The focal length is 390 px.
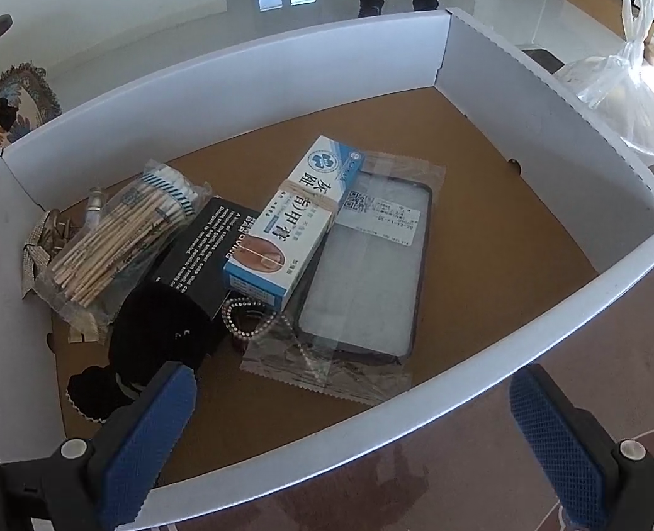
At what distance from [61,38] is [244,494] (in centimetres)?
211.9

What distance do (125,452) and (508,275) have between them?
0.934 ft

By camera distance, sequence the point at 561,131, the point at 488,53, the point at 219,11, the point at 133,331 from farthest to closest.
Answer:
the point at 219,11
the point at 488,53
the point at 561,131
the point at 133,331

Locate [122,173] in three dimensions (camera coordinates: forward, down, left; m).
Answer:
(0.328, -0.086, 0.197)

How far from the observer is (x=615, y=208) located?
0.241 m

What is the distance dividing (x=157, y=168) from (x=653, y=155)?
0.433 m

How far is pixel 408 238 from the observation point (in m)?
0.267

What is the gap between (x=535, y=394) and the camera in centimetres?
8.7

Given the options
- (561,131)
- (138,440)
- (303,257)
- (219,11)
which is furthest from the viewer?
(219,11)

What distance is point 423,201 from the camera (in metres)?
0.286

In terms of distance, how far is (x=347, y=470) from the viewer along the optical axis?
219mm

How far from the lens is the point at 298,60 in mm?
307

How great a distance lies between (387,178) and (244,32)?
160.7cm

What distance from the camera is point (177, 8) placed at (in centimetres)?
150.5

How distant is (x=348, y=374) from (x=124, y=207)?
0.624 feet

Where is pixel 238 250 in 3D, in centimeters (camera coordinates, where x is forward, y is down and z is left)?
(21.4, -0.8, 5.0)

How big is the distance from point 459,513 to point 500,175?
0.289 metres

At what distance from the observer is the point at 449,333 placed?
0.859ft

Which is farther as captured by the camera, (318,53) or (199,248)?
(318,53)

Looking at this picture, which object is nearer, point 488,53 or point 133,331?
point 133,331

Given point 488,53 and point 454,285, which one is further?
point 488,53

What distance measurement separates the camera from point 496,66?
0.306m

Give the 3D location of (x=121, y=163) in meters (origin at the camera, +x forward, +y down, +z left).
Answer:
(0.318, -0.093, 0.194)
